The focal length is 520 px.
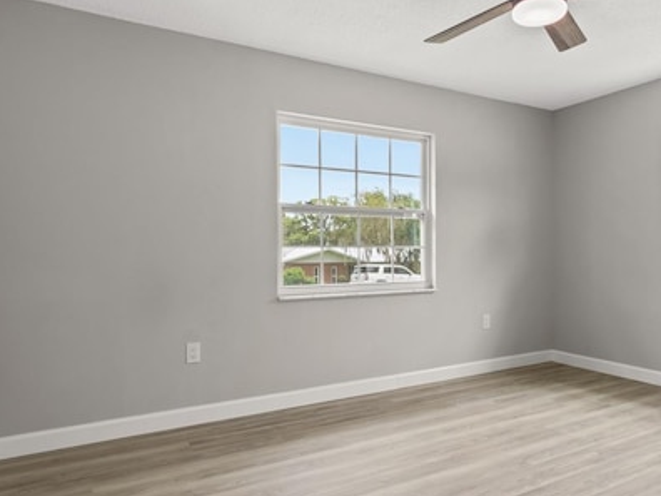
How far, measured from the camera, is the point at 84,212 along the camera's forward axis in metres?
3.20

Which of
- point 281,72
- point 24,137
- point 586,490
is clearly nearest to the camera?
point 586,490

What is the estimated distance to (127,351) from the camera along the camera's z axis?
3256mm

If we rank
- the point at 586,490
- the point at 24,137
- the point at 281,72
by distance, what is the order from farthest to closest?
1. the point at 281,72
2. the point at 24,137
3. the point at 586,490

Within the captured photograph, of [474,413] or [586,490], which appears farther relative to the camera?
[474,413]

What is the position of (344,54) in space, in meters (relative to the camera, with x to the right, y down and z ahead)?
(0.12, -1.36, 3.73)

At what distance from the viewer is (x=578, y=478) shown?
234cm

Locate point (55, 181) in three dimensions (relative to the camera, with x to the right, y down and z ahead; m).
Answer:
(-1.52, -0.36, 3.15)

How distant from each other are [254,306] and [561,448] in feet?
7.01

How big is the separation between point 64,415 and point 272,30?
8.52 ft

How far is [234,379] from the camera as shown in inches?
139

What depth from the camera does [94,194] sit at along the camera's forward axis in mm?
3227

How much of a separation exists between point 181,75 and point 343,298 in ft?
6.05

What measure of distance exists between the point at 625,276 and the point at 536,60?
2004 mm

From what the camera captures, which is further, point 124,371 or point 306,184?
point 306,184

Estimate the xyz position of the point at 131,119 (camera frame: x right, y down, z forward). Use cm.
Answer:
(-117, -76, 333)

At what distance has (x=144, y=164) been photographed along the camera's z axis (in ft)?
11.0

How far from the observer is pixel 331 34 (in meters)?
3.40

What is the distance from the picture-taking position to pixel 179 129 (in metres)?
3.44

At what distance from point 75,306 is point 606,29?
11.9 feet

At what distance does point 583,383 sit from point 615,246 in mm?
1259

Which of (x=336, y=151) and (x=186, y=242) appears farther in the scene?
(x=336, y=151)

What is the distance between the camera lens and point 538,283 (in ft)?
15.9
